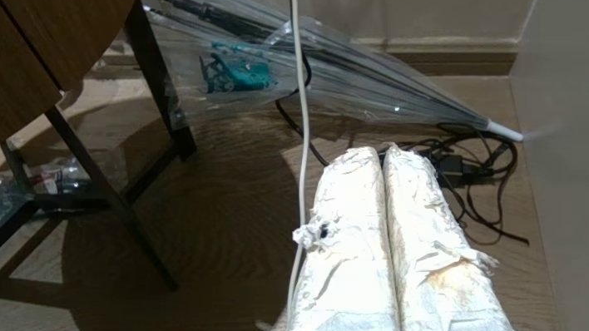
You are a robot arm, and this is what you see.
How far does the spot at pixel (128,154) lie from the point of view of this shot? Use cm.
91.2
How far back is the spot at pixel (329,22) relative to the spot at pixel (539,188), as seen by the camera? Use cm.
12.4
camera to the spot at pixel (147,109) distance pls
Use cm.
97.0
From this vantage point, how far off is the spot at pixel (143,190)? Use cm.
83.5
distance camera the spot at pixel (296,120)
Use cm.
92.3
